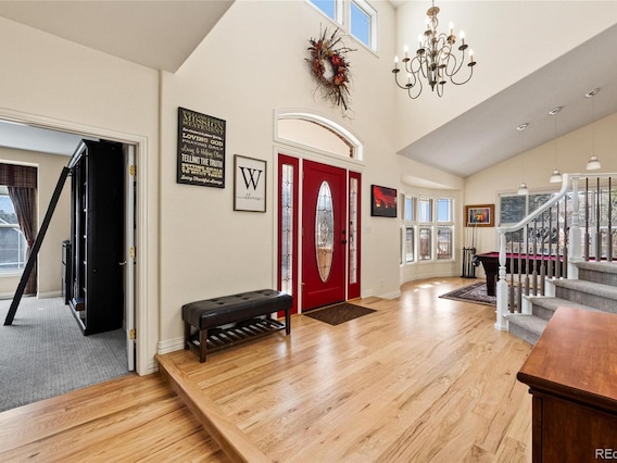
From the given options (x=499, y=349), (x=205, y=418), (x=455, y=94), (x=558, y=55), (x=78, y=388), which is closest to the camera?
(x=205, y=418)

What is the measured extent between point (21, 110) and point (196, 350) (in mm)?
2186

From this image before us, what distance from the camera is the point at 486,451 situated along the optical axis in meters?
1.55

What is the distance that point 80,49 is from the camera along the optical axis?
230cm

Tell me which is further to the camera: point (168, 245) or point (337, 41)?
point (337, 41)

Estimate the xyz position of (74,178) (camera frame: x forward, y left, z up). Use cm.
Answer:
(458, 347, 79)

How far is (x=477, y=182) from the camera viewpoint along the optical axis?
25.5 feet

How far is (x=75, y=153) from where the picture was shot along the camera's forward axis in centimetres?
428

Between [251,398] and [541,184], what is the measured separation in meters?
7.77

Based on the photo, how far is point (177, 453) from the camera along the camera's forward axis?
5.58ft

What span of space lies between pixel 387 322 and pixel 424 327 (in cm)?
43

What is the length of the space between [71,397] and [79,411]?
25 cm

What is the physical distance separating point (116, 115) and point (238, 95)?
125cm

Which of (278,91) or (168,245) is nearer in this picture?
(168,245)

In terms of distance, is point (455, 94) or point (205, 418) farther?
point (455, 94)

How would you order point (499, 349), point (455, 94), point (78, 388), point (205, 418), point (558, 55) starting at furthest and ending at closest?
point (455, 94), point (558, 55), point (499, 349), point (78, 388), point (205, 418)

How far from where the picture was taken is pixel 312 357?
106 inches

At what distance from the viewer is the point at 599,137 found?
6.09 metres

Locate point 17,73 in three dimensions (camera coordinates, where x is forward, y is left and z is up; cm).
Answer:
(208, 194, 106)

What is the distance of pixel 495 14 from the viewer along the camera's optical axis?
423cm

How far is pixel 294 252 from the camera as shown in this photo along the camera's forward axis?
12.8ft

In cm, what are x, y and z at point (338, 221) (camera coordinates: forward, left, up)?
(446, -45, 16)

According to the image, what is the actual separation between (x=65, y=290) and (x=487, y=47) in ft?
24.9
